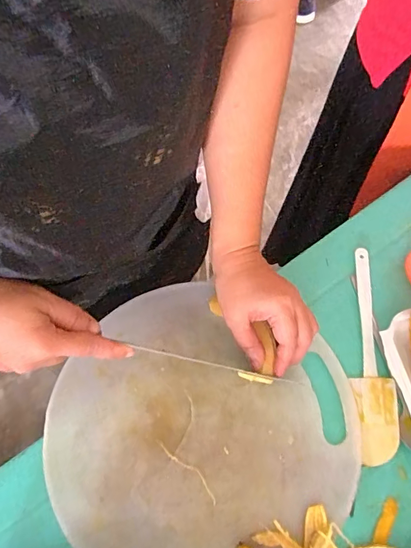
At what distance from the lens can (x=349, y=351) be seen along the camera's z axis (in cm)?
43.4

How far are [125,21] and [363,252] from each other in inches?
15.02

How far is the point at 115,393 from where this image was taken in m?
0.402

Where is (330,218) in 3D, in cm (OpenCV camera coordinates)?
(22.0, -9.6, 72.5)

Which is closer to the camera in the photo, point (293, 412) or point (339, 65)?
point (293, 412)

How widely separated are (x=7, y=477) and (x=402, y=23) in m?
0.663

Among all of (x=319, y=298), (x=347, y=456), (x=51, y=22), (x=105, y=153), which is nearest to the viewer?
(x=51, y=22)

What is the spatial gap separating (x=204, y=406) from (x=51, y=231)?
235 mm

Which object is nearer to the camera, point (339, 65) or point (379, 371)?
point (379, 371)

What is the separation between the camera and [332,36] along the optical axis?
0.653 meters

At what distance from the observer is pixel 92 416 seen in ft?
1.290

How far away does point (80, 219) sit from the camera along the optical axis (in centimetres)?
25.2

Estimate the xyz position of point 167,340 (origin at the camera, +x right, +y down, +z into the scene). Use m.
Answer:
(-0.041, 0.072, 0.432)

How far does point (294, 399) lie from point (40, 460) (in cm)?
25.7

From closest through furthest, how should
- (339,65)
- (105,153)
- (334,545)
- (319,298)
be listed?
(105,153), (334,545), (319,298), (339,65)

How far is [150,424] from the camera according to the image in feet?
1.276

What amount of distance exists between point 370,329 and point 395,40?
36.0 cm

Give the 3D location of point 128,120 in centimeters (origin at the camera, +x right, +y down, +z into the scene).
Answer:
(-3.7, -7.3, 20.2)

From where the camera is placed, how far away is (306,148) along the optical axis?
77.0 centimetres

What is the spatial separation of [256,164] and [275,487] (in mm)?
300

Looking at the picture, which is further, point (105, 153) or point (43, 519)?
point (43, 519)

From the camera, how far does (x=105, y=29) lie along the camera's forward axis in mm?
163

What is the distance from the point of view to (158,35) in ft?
0.570
